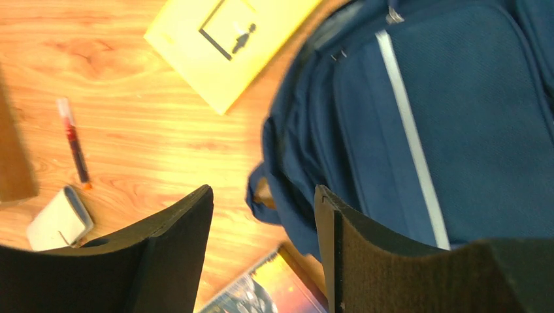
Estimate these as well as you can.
(1) Depth comparison between the red pen at (75, 147) and the spot at pixel (278, 139): which is farther?
Solution: The red pen at (75, 147)
(2) Depth comparison between the spot at pixel (353, 88) and the spot at pixel (153, 47): which is farther?
Solution: The spot at pixel (153, 47)
(3) How much distance separates the camera from the spot at pixel (361, 198)?
Solution: 0.256 meters
